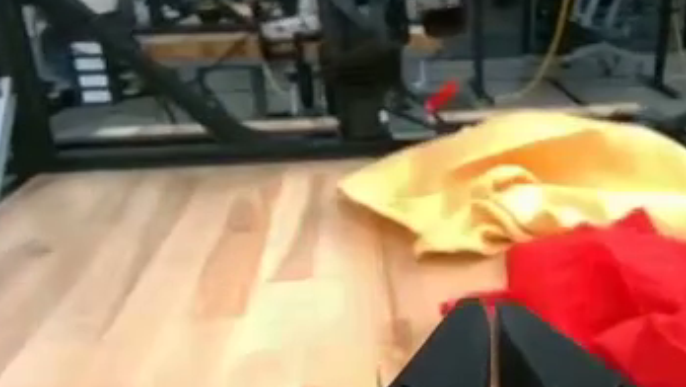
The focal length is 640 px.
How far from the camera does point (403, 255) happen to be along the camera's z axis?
1.641 ft

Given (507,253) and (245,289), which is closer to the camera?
(507,253)

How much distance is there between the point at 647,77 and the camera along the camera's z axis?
14.544 feet

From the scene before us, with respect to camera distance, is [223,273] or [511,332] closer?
[511,332]

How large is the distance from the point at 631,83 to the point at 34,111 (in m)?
4.265

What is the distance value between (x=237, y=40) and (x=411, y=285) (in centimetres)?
133.8

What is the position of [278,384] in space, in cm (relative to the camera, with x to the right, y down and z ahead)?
(-3.5, 10.7, 36.7)

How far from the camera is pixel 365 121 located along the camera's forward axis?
731mm

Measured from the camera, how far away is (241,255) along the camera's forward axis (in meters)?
0.523

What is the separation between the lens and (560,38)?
449.1 centimetres

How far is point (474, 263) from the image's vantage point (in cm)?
48.0

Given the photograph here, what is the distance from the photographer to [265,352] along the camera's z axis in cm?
39.8

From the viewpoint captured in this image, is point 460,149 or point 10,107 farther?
point 10,107

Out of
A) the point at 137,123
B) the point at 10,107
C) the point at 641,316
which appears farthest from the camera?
the point at 137,123

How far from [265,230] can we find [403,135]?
0.765ft

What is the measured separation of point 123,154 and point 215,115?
11.1 cm

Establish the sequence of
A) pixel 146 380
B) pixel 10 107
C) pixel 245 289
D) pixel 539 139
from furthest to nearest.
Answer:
1. pixel 10 107
2. pixel 539 139
3. pixel 245 289
4. pixel 146 380

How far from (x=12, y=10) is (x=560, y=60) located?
14.458 feet

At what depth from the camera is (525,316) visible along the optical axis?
0.091 m

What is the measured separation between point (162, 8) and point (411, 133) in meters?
1.536

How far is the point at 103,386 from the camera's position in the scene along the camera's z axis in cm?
38.2

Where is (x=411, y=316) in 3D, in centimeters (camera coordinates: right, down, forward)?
(4.6, 8.1, 42.1)

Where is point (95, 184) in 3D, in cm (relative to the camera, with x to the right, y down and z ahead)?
(-24.9, -0.8, 70.3)
